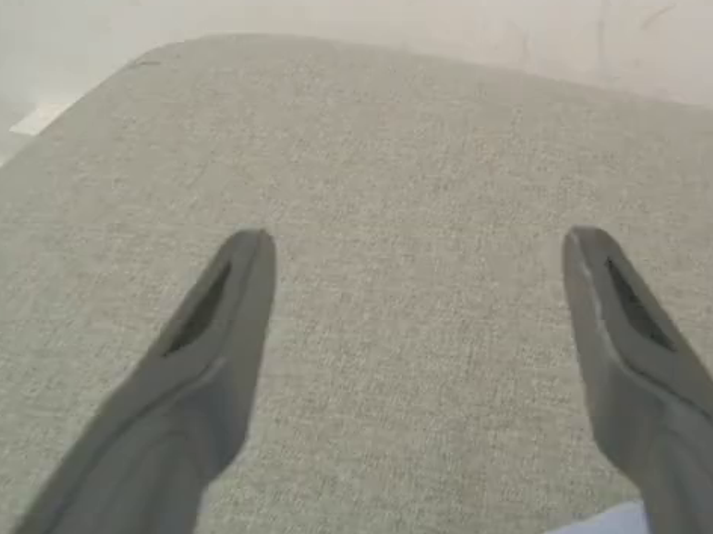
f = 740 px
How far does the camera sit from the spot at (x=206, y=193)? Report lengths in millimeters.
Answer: 335 millimeters.
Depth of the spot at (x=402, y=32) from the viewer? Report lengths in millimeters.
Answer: I'd say 592 millimeters.
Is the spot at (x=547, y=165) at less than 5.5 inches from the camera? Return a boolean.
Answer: false
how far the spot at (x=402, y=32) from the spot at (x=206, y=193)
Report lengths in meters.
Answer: Close to 0.319 meters.
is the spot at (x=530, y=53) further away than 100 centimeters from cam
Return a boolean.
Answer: false
